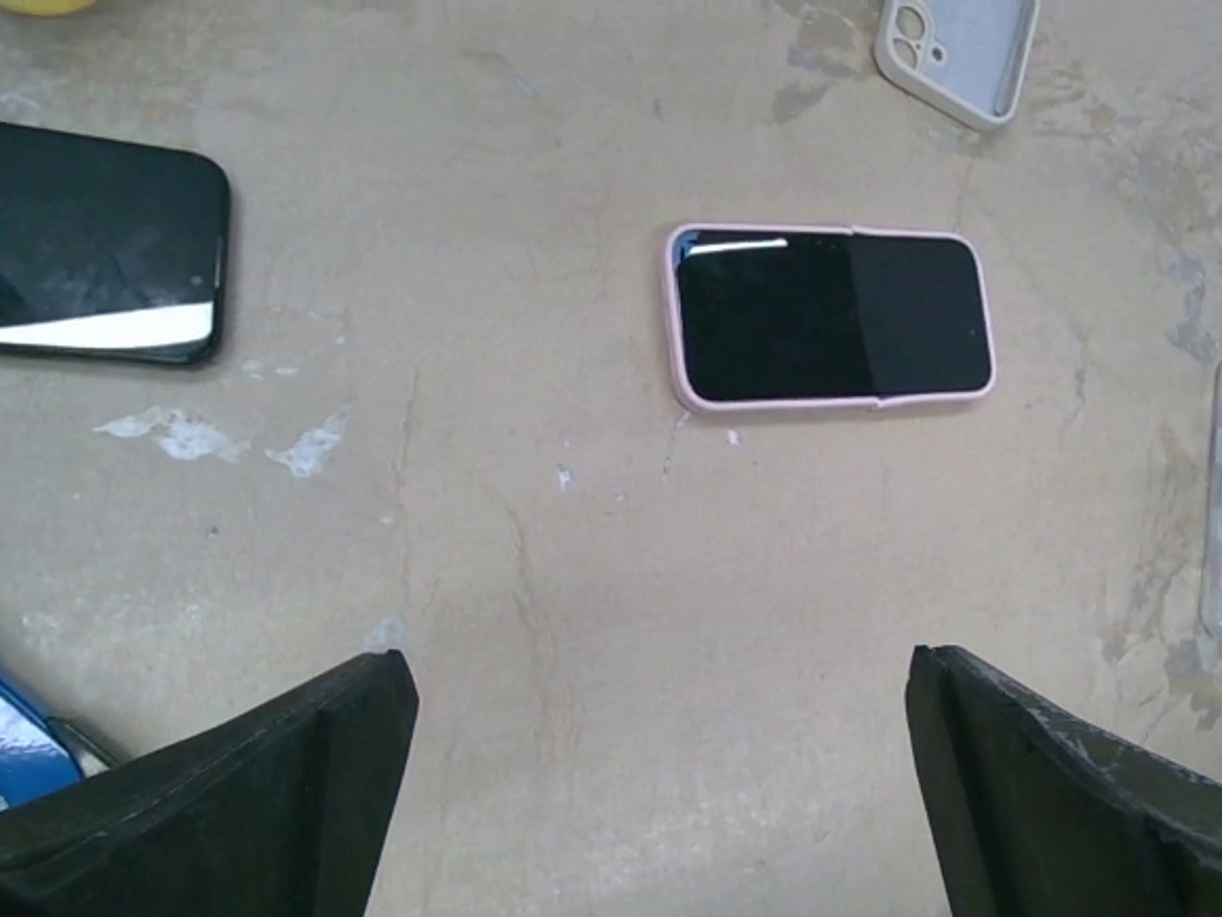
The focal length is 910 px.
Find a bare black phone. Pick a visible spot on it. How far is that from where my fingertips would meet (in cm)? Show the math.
Where the fingertips would meet: at (663, 668), depth ≈ 14.8 cm
Bare black phone: at (3, 235), depth ≈ 27.0 cm
Forward = object depth − fingertip depth = 27.0 − 14.8 = 12.2 cm
Right of the fingertips ≈ -20.6 cm
Down from the fingertips ≈ -10.9 cm
Distance = √(forward² + right² + down²) = √(12.2² + (-20.6)² + (-10.9)²) = 26.3 cm
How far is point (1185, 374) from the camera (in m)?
0.463
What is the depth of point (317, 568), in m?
0.302
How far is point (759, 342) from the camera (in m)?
0.360
